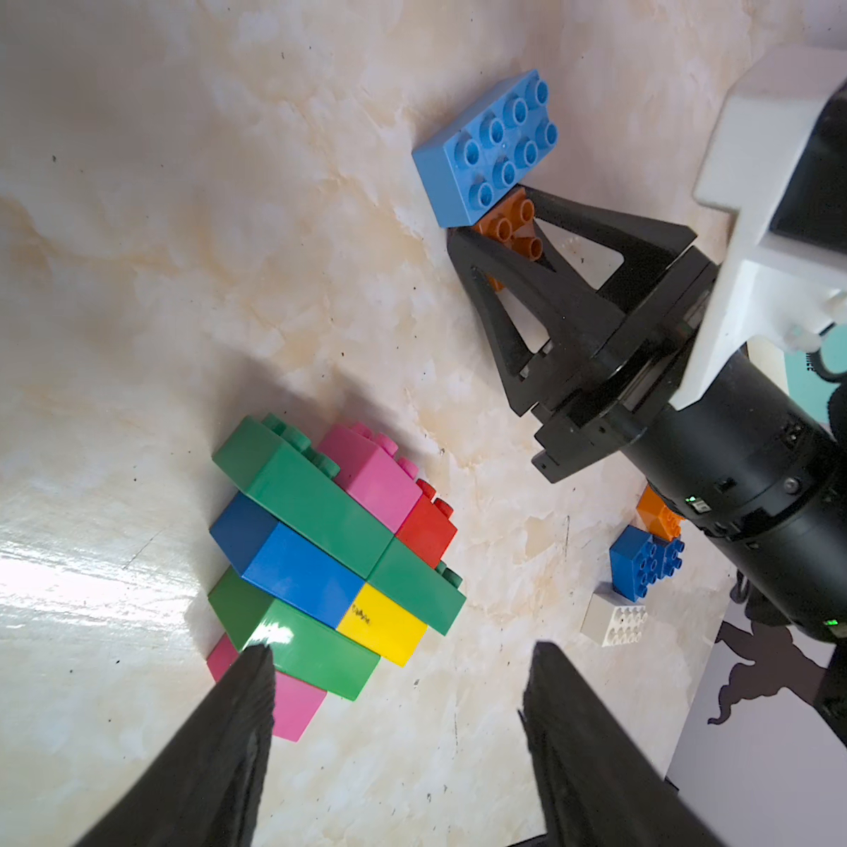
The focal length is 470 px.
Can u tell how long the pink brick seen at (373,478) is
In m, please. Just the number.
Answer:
0.042
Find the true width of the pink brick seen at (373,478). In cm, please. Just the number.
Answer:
2.4
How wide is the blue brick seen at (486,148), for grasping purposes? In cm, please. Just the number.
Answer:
3.4
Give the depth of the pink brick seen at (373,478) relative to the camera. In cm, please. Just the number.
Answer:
16.8
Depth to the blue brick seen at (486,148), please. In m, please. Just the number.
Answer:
0.186
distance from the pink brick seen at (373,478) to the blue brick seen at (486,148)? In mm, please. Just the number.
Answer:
128
